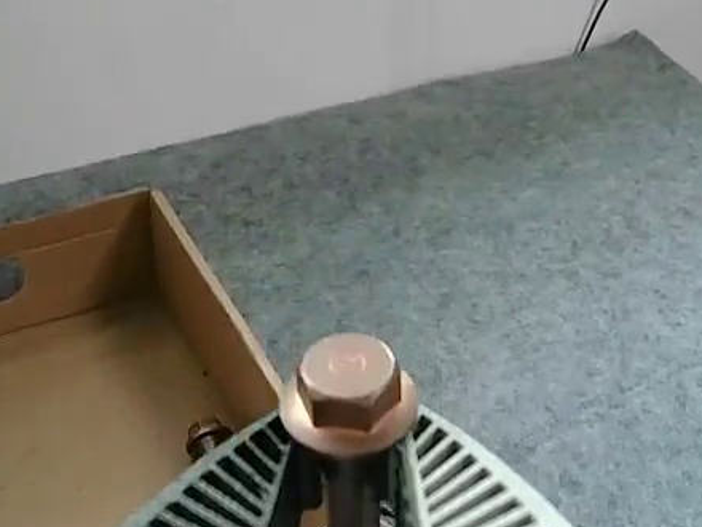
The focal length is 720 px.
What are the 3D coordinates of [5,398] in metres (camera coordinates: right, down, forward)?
(-0.152, 0.059, 0.317)

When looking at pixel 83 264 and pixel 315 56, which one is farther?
pixel 315 56

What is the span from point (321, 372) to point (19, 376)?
264 mm

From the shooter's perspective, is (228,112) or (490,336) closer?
(490,336)

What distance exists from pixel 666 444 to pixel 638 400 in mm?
28

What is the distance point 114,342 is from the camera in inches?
13.75

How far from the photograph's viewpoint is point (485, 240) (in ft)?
1.498

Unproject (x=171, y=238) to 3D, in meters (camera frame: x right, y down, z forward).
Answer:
(-0.082, -0.011, 0.329)

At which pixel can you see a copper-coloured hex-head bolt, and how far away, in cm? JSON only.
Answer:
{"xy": [347, 388], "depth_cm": 10.6}

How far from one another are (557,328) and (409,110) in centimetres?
22.1

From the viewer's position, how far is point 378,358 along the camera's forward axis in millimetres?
111

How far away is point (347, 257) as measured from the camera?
42.1 cm

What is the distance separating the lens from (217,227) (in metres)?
0.421

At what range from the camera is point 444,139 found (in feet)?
1.743

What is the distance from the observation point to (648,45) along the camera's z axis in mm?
709

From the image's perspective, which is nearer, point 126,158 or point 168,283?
point 168,283

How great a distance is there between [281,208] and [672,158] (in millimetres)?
321

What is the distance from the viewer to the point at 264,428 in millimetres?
115
